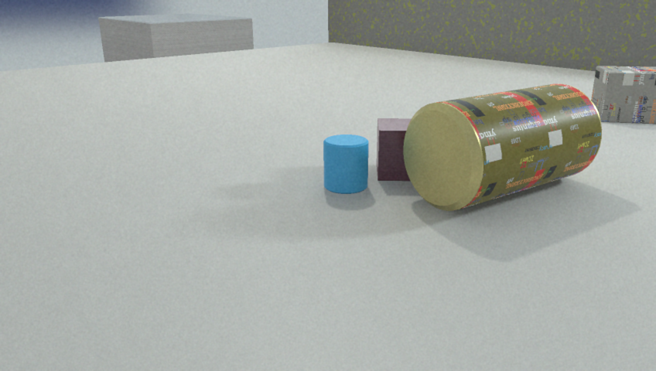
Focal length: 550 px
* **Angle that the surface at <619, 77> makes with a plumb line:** 1°
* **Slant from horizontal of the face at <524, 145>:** 73°
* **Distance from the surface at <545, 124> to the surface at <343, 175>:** 0.129 metres
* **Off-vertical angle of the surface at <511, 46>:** 0°
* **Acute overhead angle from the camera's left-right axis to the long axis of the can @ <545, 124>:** 33°
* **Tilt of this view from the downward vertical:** 70°
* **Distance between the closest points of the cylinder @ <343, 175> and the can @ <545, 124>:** 0.024 metres
